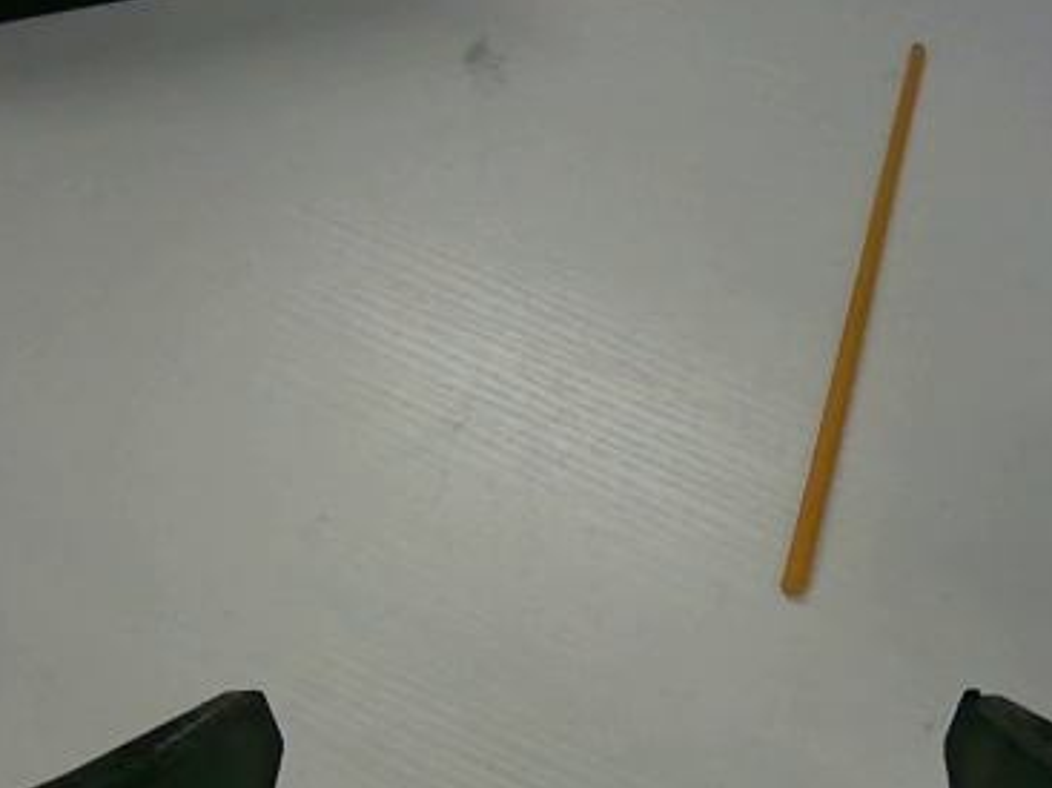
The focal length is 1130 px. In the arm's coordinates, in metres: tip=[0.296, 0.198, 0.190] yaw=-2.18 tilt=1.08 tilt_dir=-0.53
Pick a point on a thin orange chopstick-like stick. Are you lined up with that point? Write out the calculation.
Thin orange chopstick-like stick: at (801, 557)
Spot straight below the gripper: (706, 769)
Error right in the image ≈ 0.030 m
Error up in the image ≈ 0.062 m
Image right, in the arm's axes = (cos(yaw), sin(yaw)) = (cos(-2.18), sin(-2.18)) = (-0.572, -0.820)
Image up, in the arm's axes = (-sin(yaw), cos(yaw)) = (0.820, -0.572)
Move = error right × image right + error up × image up = 0.030 × (-0.572, -0.820) + 0.062 × (0.820, -0.572) = (0.034, -0.060) m
Goal = tip + move = (0.296, 0.198) + (0.034, -0.060) = (0.330, 0.138) m
Length of the move = √(0.034² + (-0.060)²) = 0.069 m
Lined up (within 0.02 m)? 0.069 ≥ 0.02, so no
